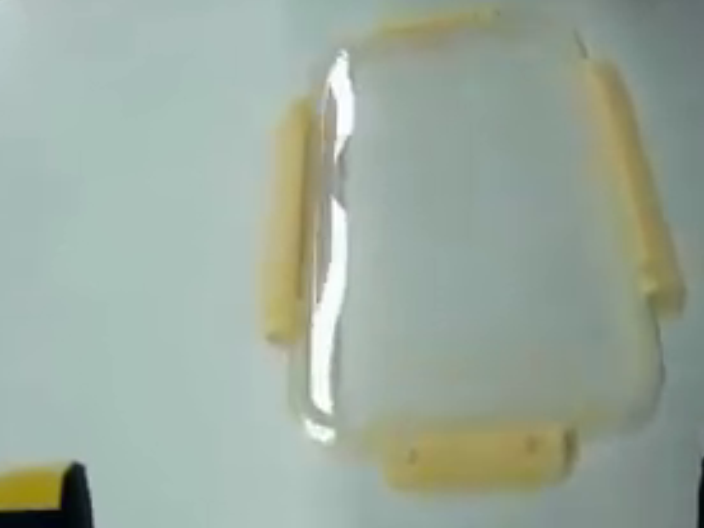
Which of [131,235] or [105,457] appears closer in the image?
[105,457]

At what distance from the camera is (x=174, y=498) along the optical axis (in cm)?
20.2

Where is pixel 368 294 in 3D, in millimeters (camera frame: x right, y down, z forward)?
(6, 12, 213)

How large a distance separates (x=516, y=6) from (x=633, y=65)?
73 mm

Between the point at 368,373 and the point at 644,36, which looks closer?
the point at 368,373

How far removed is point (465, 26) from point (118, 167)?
20.8 cm

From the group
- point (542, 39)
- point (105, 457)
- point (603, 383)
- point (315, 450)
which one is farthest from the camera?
point (542, 39)

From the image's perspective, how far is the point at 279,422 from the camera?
20.4 cm

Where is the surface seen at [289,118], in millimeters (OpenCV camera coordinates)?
(-30, -69, 249)

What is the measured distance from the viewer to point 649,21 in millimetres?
232

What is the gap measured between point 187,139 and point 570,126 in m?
0.20

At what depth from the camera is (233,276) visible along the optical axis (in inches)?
9.29

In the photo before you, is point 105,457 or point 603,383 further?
point 105,457

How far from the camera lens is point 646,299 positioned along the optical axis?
178 millimetres

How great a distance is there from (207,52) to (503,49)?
0.18 m

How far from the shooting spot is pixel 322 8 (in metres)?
0.29

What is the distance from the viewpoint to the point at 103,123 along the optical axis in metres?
0.31

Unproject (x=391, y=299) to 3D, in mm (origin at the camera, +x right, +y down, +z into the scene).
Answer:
(15, 14, 210)

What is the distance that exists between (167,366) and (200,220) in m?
0.07

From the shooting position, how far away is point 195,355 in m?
0.23

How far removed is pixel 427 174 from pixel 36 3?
1.512ft

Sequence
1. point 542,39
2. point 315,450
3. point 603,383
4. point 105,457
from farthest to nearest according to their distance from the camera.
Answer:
point 542,39 > point 105,457 > point 315,450 > point 603,383

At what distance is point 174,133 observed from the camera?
0.929ft
